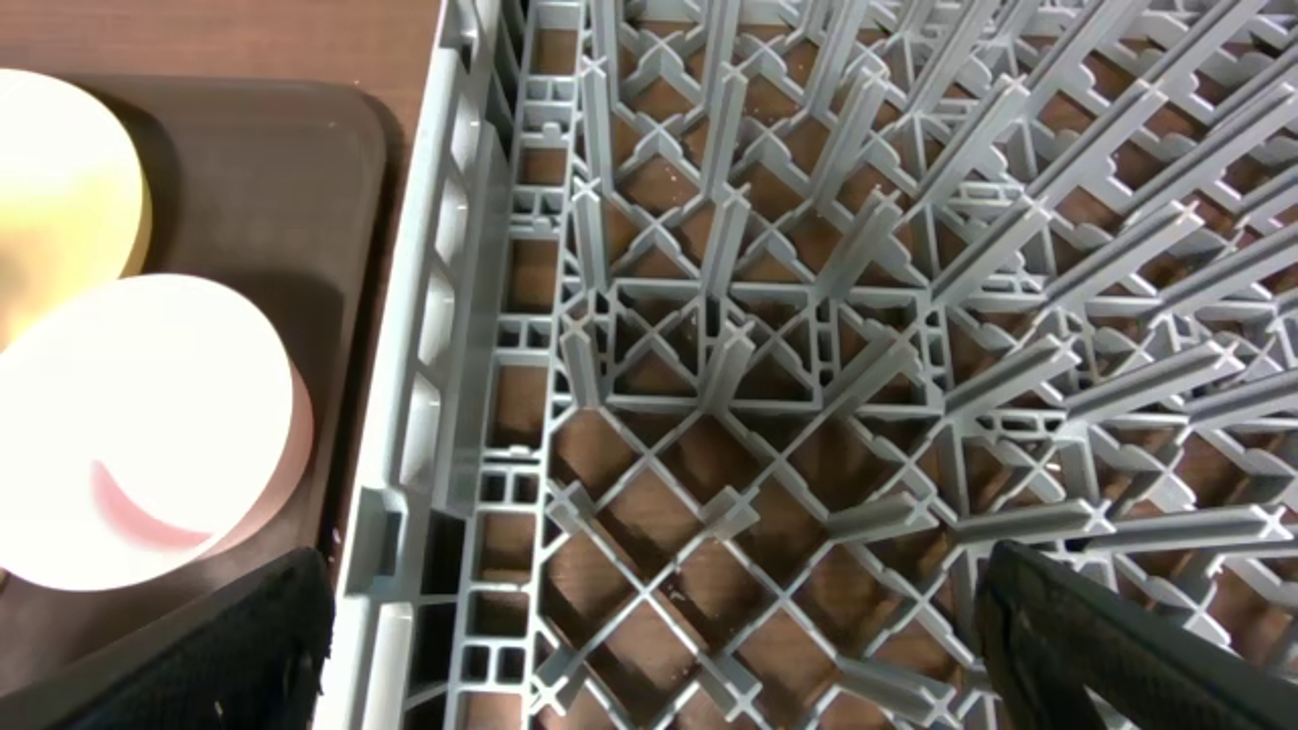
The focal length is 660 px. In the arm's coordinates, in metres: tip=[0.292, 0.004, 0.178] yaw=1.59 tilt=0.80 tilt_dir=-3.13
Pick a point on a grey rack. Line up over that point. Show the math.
Grey rack: at (812, 366)
Where the gripper would land: (639, 611)
Error right in the picture: about 0.075 m
Error up in the picture: about 0.102 m
Picture right, in the arm's axes = (cos(yaw), sin(yaw)) = (cos(1.59), sin(1.59)) = (-0.019, 1.000)
Picture up, in the arm's axes = (-sin(yaw), cos(yaw)) = (-1.000, -0.019)
Move = error right * picture right + error up * picture up = 0.075 * (-0.019, 1.000) + 0.102 * (-1.000, -0.019) = (-0.103, 0.073) m
Goal = tip + move = (0.292, 0.004) + (-0.103, 0.073) = (0.189, 0.077) m
Length of the move = sqrt((-0.103)^2 + 0.073^2) = 0.126 m
Lined up before moving (within 0.02 m)? 0.126 >= 0.02, so no
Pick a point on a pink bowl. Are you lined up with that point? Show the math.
Pink bowl: at (142, 436)
Where the gripper would land: (639, 611)
Error right in the picture: about -0.215 m
Error up in the picture: about 0.068 m
Picture right, in the arm's axes = (cos(yaw), sin(yaw)) = (cos(1.59), sin(1.59)) = (-0.019, 1.000)
Picture up, in the arm's axes = (-sin(yaw), cos(yaw)) = (-1.000, -0.019)
Move = error right * picture right + error up * picture up = -0.215 * (-0.019, 1.000) + 0.068 * (-1.000, -0.019) = (-0.064, -0.216) m
Goal = tip + move = (0.292, 0.004) + (-0.064, -0.216) = (0.228, -0.212) m
Length of the move = sqrt((-0.064)^2 + (-0.216)^2) = 0.225 m
Lined up (within 0.02 m)? 0.225 >= 0.02, so no
